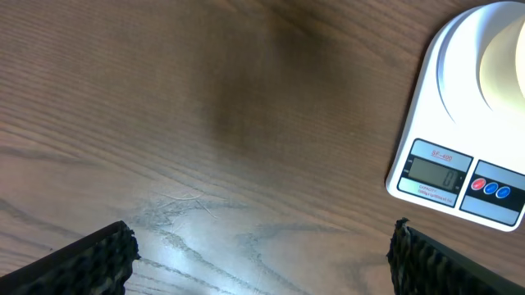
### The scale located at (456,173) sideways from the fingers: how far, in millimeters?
The TCP must translate sideways to align with the scale located at (456,173), by 193 millimeters to the right.

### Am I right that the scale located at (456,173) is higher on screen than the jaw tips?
Yes.

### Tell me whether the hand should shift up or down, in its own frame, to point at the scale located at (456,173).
In the gripper's own frame, the vertical direction toward the scale located at (456,173) is down.

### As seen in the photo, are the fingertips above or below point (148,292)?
In the photo, the fingertips are above point (148,292).

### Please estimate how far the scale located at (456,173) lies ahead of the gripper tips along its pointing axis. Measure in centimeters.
The scale located at (456,173) lies ahead of the gripper tips, along the gripper axis, by 15.6 centimeters.

